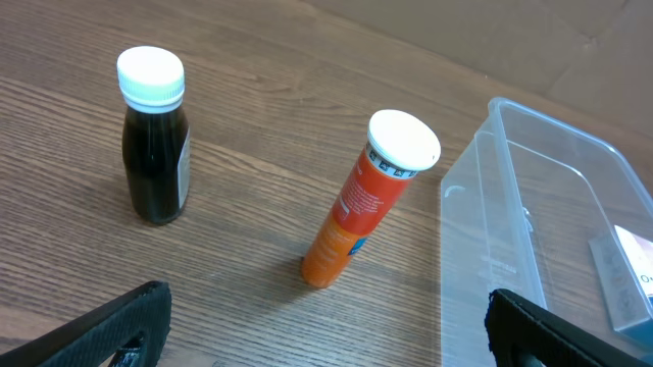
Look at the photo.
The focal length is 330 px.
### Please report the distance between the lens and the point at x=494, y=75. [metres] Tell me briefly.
From the lens, the point at x=494, y=75 is about 0.585 metres away.

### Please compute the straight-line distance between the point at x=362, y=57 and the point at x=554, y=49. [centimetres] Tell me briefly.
The distance separating the point at x=362, y=57 and the point at x=554, y=49 is roughly 33.3 centimetres.

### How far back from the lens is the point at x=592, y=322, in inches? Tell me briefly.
The camera sees the point at x=592, y=322 at a depth of 11.5 inches.

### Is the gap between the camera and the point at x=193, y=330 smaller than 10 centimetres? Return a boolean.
false

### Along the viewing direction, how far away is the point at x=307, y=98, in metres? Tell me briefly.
Seen from the camera, the point at x=307, y=98 lies at a depth of 0.371 metres.

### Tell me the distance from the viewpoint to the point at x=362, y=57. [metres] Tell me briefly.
Along the camera's viewing axis, the point at x=362, y=57 is 0.475 metres out.

